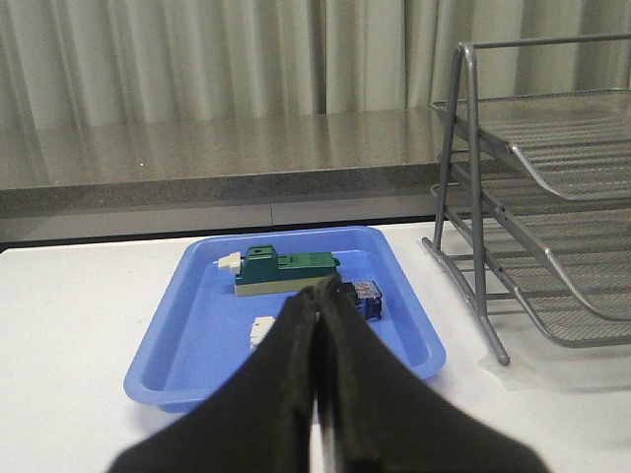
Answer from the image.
Query: depth of the spot at (119, 423)
Tell me briefly.
Result: Looks like 39.0 cm.
Query: How far away from the viewer does the spot at (307, 176) sit? Tell me briefly.
Result: Close to 72.8 cm.
Query: Is the spot at (44, 254) more in the foreground than the blue tray @ (198, 326)? (Y/N)
If it isn't there, say "absent".
Result: N.
